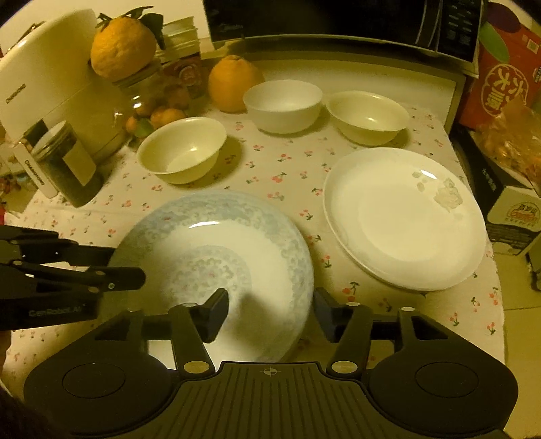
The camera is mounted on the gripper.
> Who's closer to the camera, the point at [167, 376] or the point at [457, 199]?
The point at [167, 376].
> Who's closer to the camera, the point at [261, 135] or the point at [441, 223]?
The point at [441, 223].
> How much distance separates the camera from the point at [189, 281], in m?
0.207 m.
